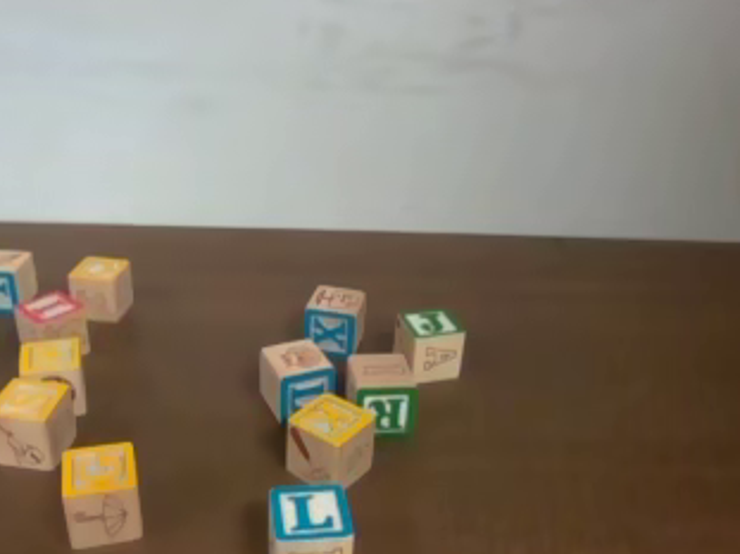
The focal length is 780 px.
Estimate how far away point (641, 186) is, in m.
0.61
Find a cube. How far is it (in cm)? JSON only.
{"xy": [29, 414], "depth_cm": 36.4}
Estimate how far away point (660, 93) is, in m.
0.58
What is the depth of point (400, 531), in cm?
34.1
